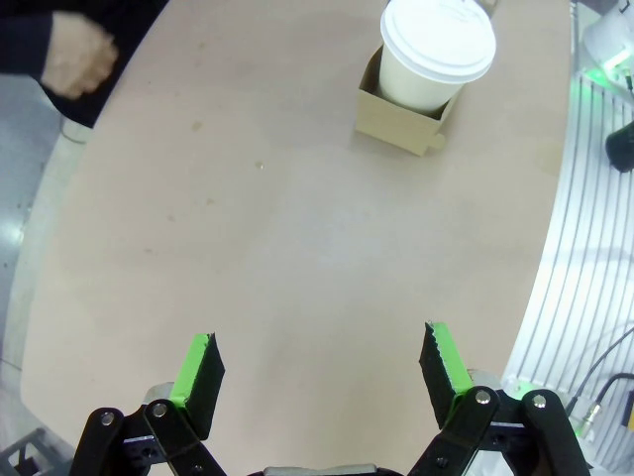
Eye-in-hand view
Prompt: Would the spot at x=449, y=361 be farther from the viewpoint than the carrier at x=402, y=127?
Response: no

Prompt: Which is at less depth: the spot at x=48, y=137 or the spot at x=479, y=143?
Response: the spot at x=479, y=143

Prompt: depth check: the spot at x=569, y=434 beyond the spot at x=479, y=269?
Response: no

